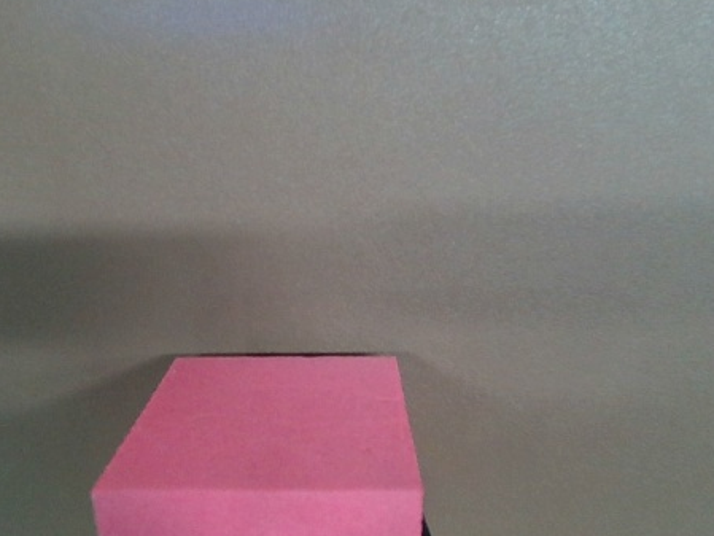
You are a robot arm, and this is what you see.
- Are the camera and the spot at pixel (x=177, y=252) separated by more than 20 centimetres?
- No
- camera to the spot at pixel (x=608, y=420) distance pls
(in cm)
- 18.2 centimetres
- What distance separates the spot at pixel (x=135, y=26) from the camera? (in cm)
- 15.3 centimetres
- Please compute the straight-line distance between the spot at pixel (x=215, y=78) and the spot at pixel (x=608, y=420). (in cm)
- 14.6 centimetres
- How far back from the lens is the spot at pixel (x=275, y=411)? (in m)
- 0.138 metres
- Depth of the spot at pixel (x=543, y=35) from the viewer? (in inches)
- 6.2 inches
